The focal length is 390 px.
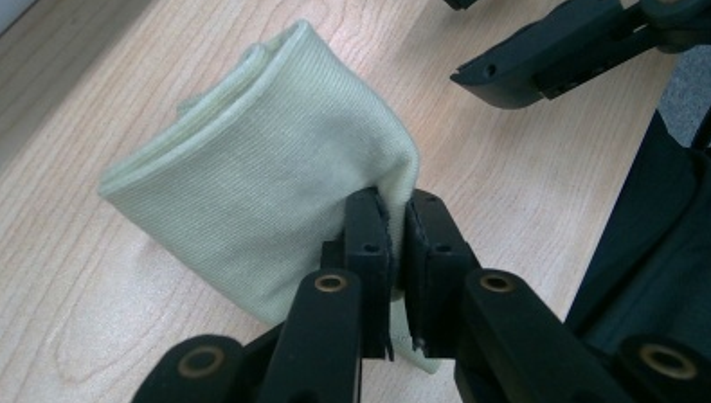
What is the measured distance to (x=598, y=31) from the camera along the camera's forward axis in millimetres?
88

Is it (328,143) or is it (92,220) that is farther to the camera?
(92,220)

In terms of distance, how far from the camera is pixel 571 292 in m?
0.138

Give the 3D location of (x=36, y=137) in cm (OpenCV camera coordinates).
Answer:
(-9.5, -1.9, 11.5)

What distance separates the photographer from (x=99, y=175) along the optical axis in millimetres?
116

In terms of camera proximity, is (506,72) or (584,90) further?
(584,90)

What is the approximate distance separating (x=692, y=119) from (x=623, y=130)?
38.85 inches

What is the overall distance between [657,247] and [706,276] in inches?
1.11

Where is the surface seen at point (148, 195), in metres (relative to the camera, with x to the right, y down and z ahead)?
(-0.038, -0.001, 0.072)

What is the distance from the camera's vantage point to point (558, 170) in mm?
145

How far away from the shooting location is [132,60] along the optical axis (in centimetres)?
12.3

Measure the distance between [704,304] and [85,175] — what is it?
11.47 inches

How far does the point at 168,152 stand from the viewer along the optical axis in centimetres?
6.9

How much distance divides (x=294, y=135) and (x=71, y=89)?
3.56 inches

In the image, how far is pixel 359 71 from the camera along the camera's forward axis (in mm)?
137

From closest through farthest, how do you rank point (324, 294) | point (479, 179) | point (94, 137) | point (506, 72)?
1. point (324, 294)
2. point (506, 72)
3. point (94, 137)
4. point (479, 179)

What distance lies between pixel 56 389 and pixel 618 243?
0.255 metres

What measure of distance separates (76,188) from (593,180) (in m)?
0.175

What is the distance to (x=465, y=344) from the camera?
0.219ft

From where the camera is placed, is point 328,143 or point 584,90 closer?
point 328,143

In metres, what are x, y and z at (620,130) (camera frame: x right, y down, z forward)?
(0.103, -0.028, 0.152)

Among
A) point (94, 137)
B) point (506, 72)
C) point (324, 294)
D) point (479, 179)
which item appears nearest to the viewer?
point (324, 294)

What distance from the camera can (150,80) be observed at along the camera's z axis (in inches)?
4.85
